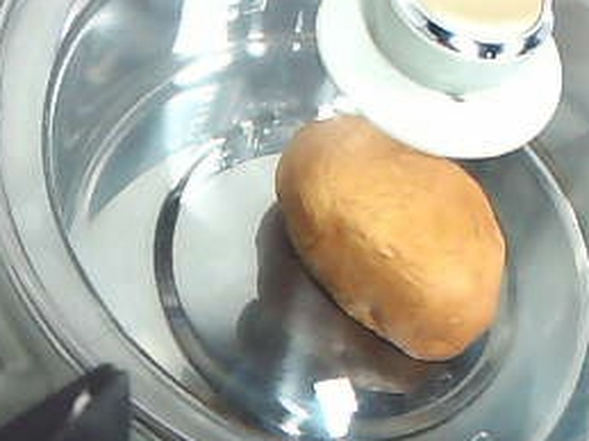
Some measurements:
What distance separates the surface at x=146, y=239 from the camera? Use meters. The depth is 0.380 meters.
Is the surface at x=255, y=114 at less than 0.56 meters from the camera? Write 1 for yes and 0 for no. 1
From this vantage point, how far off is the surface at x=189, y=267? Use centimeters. It's 38.3 centimeters away.
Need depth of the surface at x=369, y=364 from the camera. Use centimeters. It's 38.0 centimeters away.
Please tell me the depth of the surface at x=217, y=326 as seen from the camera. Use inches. Maybe 14.7 inches.
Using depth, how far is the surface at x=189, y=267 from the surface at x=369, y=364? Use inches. Somewhere around 2.9 inches.
